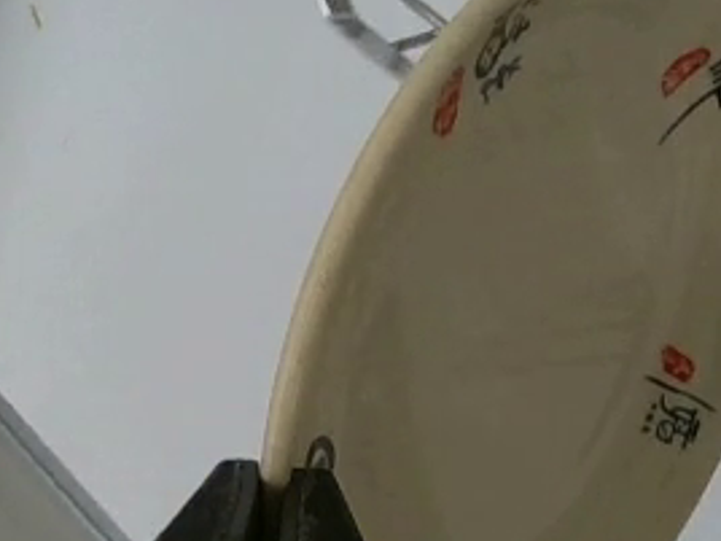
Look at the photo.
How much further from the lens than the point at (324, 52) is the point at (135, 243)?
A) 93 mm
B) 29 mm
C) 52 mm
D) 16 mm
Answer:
A)
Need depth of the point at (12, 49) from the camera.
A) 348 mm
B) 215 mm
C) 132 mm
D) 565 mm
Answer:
D)
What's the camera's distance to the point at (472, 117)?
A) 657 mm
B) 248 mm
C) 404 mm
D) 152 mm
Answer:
D)
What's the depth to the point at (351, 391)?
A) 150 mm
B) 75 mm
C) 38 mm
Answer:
A)
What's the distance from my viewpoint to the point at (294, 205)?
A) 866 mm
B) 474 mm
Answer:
B)
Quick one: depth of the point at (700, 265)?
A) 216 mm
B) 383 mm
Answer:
A)
